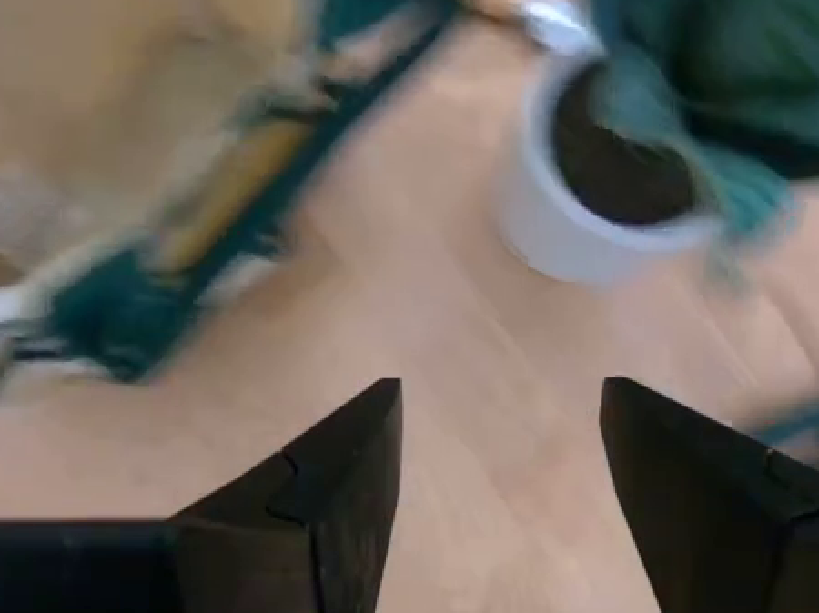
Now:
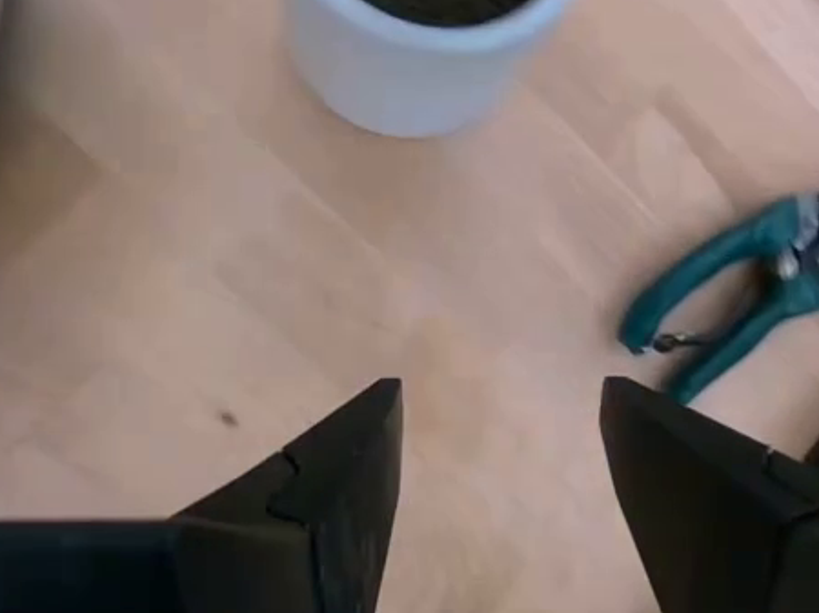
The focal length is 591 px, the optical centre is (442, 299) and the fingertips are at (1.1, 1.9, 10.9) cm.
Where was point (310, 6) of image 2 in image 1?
[523, 181]
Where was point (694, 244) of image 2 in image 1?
[781, 407]
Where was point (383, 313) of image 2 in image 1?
[527, 418]
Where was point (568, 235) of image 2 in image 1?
[680, 381]
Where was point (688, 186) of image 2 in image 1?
[785, 358]
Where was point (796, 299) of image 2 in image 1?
out of view
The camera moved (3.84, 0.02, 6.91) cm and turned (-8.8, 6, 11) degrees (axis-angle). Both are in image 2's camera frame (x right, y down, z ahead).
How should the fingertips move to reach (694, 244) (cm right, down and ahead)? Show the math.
Match in image 1: (781, 407)
Lens distortion: small, but the point shifts too little to triangulate reliably
Depth ≈ 25.1 cm
Right of the camera = (x - centre x) · depth / focal length = (694 - 442) · 25.1 / 591 = 10.7 cm
Down from the camera = (y - centre y) · depth / focal length = (244 - 299) · 25.1 / 591 = -2.3 cm
From the fingertips = (right, down, depth) - fingertips = (10.7, -2.3, 25.1) - (1.1, 1.9, 10.9) = (9.6, -4.2, 14.2) cm
Between the fingers? no
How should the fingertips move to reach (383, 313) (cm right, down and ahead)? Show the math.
Match in image 1: (527, 418)
Lens distortion: small
With the camera's turn undone = (527, 418) rotated by (8.8, -6, -11) degrees = (476, 313)
Shift in x = 476 - 383 = 93 px
Pixels from centre = 476 - 442 = 34 px
Depth = (focal length · move right - pixels from centre · move ahead) / shift = (591 · 3.84 - 34 · 6.91) / 93 = (2269.44 - 234.94) / 93 = 2034.5 / 93 = 21.9 cm
Right of the camera = (x - centre x) · depth / focal length = (383 - 442) · 21.9 / 591 = -2.2 cm
Down from the camera = (y - centre y) · depth / focal length = (313 - 299) · 21.9 / 591 = 0.5 cm
From the fingertips = (right, down, depth) - fingertips = (-2.2, 0.5, 21.9) - (1.1, 1.9, 10.9) = (-3.3, -1.4, 11.0) cm
Between the fingers? no
